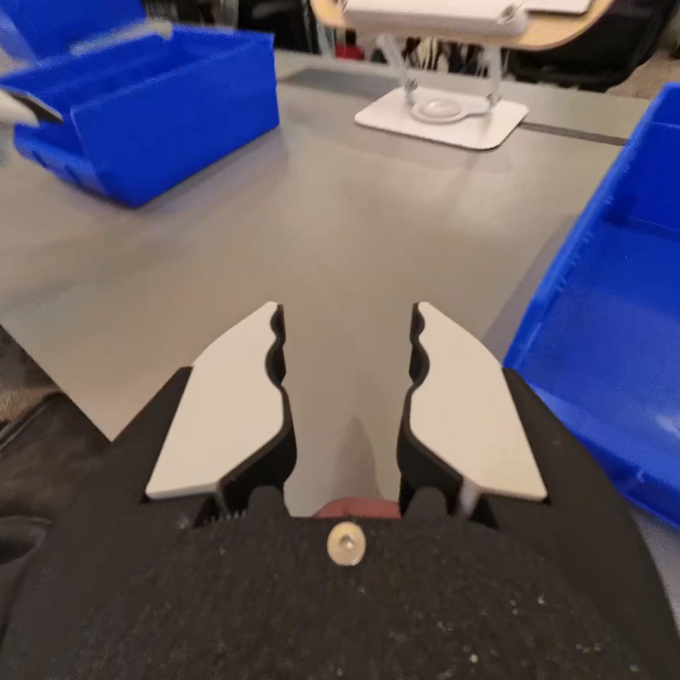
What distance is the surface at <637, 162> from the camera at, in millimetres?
261 mm
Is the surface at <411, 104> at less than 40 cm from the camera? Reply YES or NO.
NO
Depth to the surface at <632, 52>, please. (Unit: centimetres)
111.5 cm
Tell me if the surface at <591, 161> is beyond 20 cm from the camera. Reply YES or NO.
YES
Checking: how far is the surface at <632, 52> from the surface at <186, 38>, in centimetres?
163.6 cm
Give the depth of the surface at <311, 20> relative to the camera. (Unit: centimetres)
105.0 cm
